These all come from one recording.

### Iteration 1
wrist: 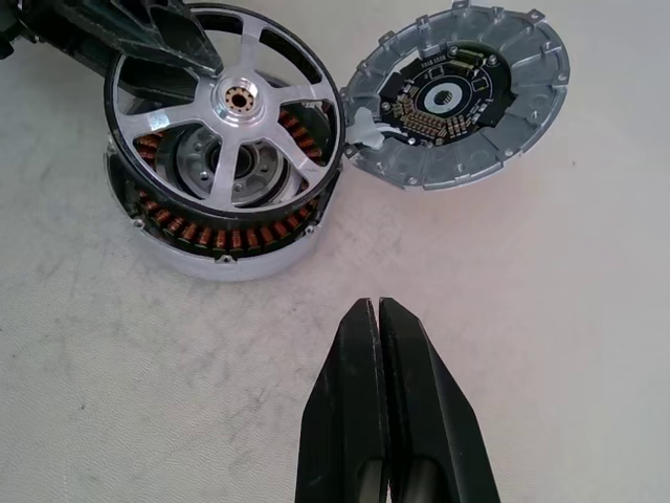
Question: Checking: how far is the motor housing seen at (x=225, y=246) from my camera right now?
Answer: 15.3 cm

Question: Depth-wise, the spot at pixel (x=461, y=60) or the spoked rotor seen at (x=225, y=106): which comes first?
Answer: the spoked rotor seen at (x=225, y=106)

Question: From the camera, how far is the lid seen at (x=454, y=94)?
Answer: 16.5 cm


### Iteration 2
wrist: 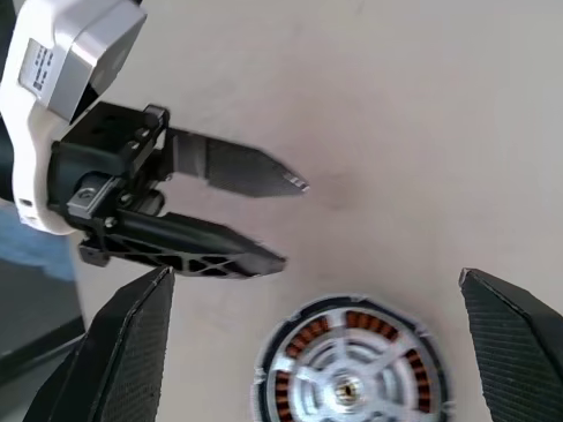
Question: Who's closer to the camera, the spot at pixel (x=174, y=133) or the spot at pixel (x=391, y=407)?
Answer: the spot at pixel (x=391, y=407)

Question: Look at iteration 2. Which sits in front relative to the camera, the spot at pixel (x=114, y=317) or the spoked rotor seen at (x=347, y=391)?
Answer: the spot at pixel (x=114, y=317)

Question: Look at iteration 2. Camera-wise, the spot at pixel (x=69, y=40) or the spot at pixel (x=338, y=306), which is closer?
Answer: the spot at pixel (x=69, y=40)


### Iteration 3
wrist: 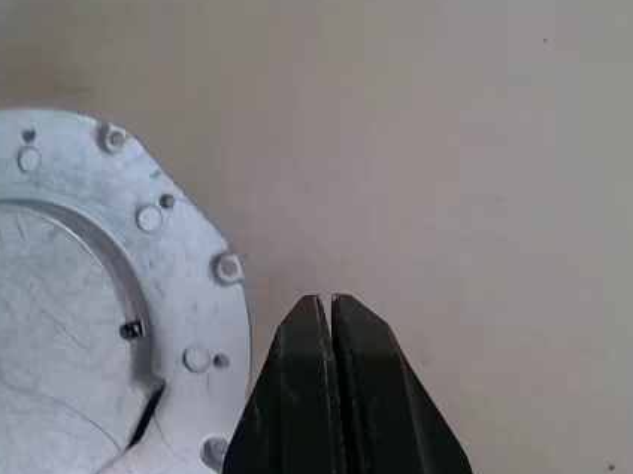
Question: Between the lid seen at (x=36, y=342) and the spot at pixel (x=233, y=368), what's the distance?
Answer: 3.9 cm

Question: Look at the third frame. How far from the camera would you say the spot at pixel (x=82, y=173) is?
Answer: 11.8 cm


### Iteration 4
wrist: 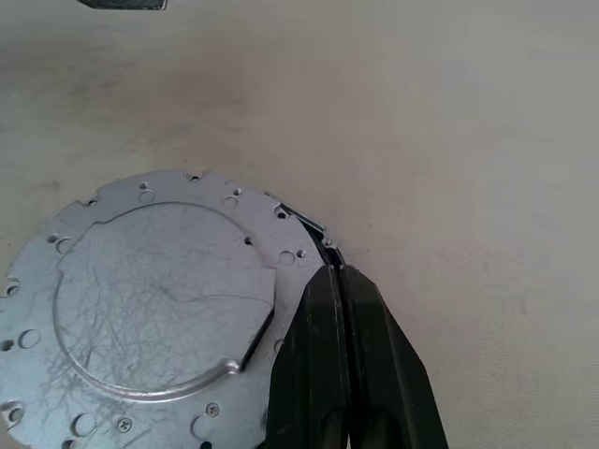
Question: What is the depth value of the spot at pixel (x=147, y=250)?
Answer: 9.9 cm

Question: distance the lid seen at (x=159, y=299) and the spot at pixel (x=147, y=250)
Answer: 1.5 cm

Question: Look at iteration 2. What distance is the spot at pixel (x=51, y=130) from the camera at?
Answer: 17.4 cm

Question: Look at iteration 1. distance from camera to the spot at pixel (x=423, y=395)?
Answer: 6.8 cm

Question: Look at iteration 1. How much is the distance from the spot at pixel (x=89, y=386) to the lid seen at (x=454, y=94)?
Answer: 17.7 cm

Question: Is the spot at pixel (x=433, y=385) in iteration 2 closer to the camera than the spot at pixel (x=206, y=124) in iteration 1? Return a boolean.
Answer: false

